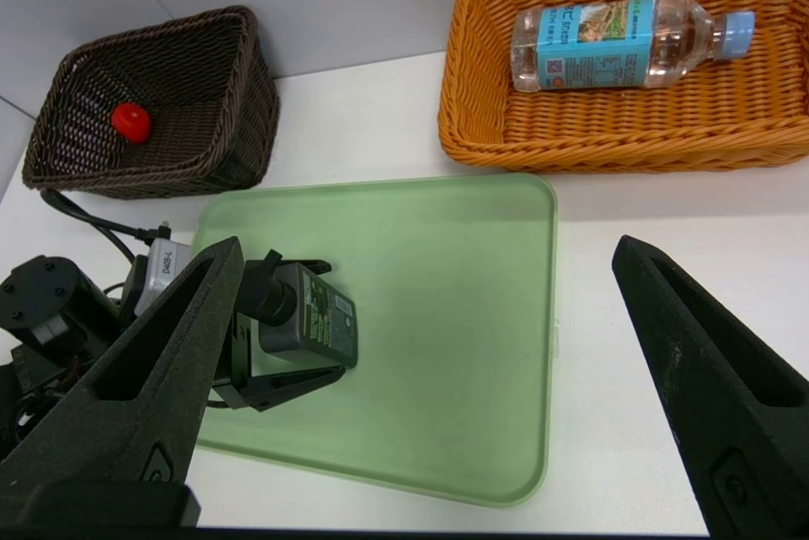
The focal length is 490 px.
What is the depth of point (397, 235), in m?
0.459
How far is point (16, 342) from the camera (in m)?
0.611
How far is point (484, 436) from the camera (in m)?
0.368
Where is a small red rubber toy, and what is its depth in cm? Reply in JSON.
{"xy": [129, 117], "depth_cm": 60.8}
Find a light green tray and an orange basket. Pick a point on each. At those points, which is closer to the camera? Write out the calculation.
Light green tray: at (428, 422), depth ≈ 38.7 cm
Orange basket: at (695, 128), depth ≈ 30.7 cm
Compare the depths: 30.7 < 38.7
Answer: orange basket
